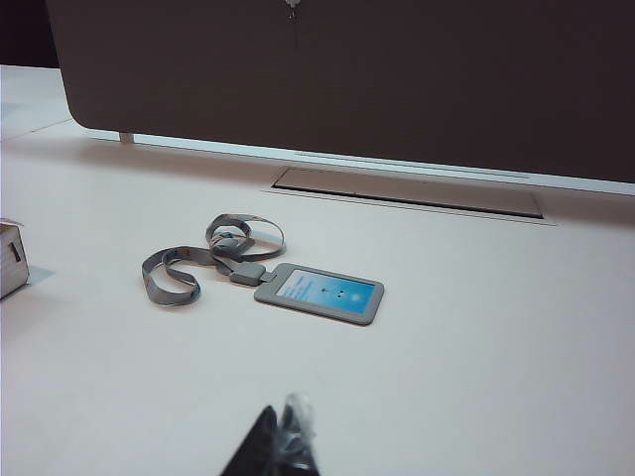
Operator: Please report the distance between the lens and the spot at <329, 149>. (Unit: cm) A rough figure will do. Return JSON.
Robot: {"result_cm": 74}
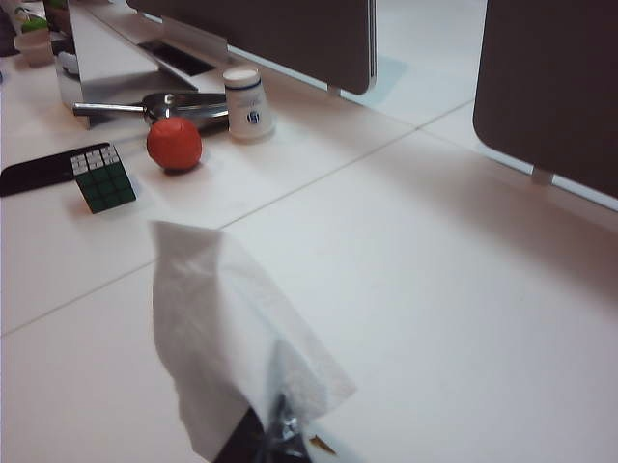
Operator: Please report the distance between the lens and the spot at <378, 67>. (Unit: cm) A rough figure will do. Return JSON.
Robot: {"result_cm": 89}
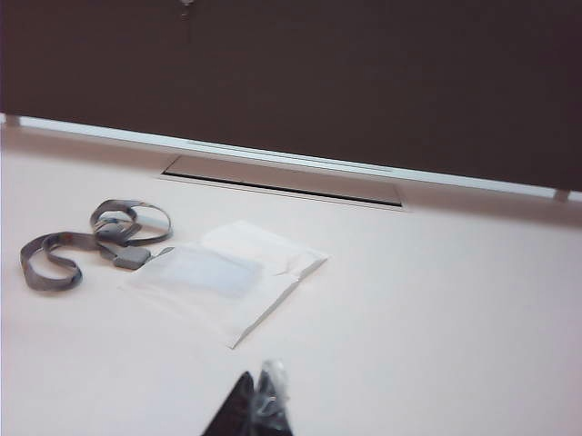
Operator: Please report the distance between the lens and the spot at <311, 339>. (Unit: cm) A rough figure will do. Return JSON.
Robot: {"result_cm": 35}
